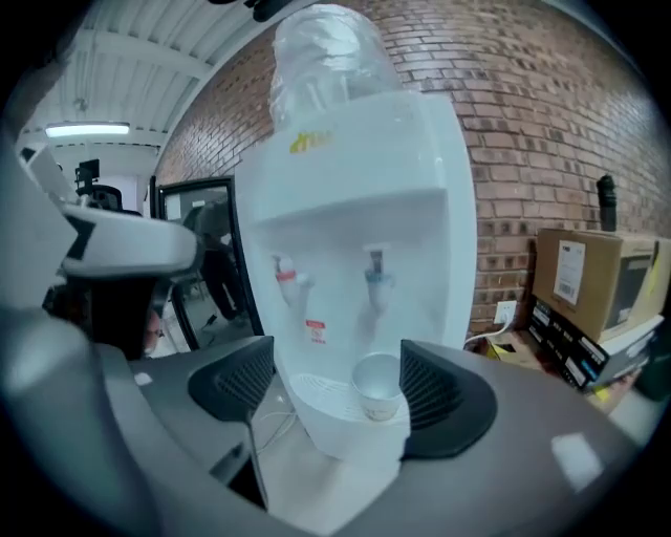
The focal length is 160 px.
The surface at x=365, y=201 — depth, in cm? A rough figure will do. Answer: 14 centimetres
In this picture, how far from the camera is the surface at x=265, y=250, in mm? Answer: 208 millimetres
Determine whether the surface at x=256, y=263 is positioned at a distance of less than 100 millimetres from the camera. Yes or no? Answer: no
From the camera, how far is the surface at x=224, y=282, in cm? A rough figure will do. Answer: 63 centimetres
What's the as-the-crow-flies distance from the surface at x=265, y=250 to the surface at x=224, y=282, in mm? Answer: 591 millimetres
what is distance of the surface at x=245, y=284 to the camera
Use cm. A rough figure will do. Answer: 65 centimetres
